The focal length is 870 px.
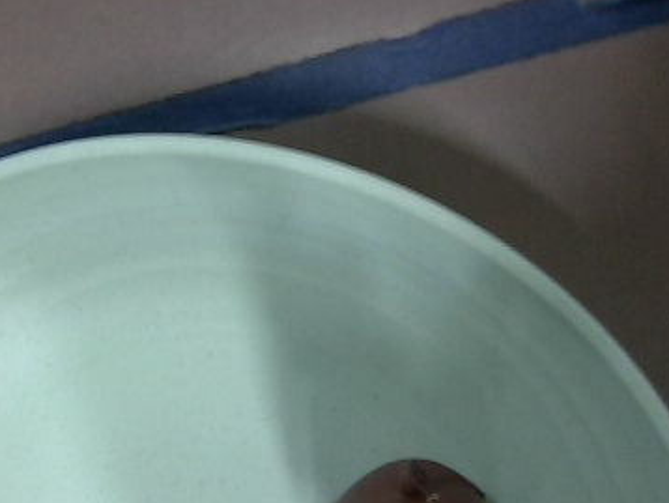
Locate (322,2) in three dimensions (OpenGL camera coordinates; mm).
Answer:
(-2, 45, -161)

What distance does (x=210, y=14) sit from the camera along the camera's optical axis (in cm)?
16.5

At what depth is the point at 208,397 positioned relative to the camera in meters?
0.175

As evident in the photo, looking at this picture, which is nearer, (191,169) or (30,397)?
(191,169)

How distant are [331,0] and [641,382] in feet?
0.283

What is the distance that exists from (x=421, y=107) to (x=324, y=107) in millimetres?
18

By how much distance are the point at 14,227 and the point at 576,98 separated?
4.13 inches

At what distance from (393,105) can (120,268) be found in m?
0.061

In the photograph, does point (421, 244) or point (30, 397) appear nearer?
point (421, 244)

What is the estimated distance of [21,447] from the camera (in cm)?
18.4

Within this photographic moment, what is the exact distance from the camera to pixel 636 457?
0.498 ft

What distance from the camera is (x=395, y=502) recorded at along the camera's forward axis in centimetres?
15.1

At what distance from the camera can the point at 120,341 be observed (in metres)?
0.176

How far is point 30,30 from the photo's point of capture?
6.73 inches

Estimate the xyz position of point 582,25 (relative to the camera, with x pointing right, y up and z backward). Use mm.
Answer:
(43, 39, -154)

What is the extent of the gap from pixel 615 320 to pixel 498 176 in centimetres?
3.5

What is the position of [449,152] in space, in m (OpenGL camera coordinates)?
(0.021, 0.018, -0.163)

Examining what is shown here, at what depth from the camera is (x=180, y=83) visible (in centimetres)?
16.8

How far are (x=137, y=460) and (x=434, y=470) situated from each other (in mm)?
63

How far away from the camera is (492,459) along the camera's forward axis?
168 mm
